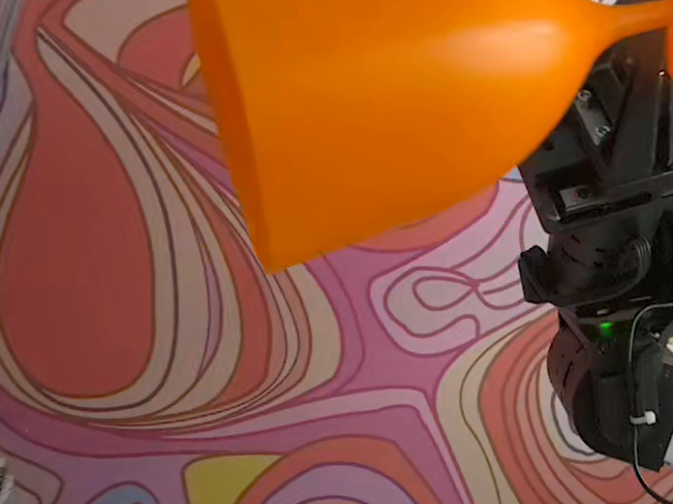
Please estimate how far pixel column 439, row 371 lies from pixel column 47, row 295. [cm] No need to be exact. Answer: 39 centimetres
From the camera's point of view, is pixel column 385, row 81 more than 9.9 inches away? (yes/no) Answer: No
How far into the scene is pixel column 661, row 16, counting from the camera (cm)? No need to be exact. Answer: 22 centimetres
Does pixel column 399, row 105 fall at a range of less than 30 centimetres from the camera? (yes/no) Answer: Yes
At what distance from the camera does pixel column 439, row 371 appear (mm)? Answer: 746 millimetres
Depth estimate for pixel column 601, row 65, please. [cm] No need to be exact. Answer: 28 centimetres
